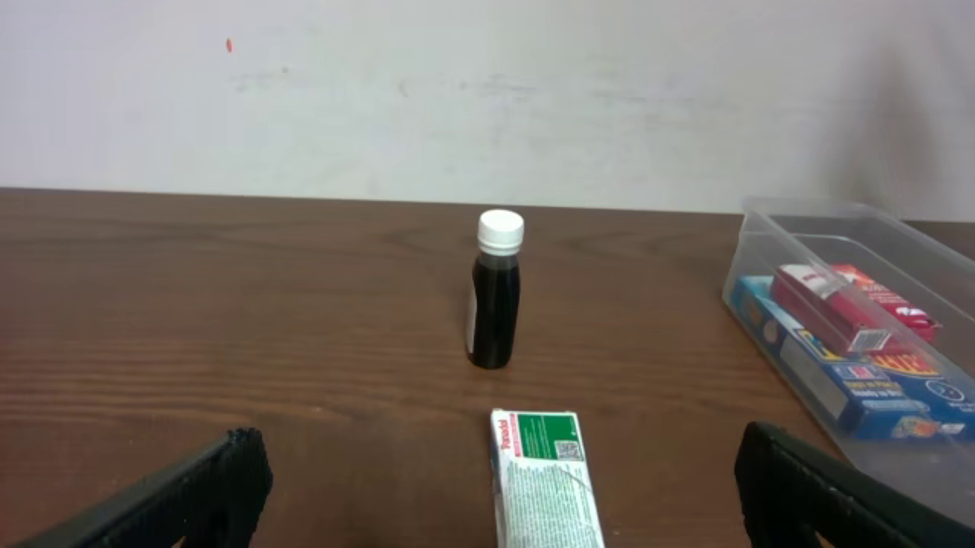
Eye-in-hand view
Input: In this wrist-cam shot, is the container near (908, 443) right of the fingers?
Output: Yep
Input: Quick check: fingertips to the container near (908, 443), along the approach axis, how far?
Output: 13.6 centimetres
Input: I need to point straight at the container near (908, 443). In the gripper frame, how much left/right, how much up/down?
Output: 23.6 centimetres right, 13.5 centimetres down
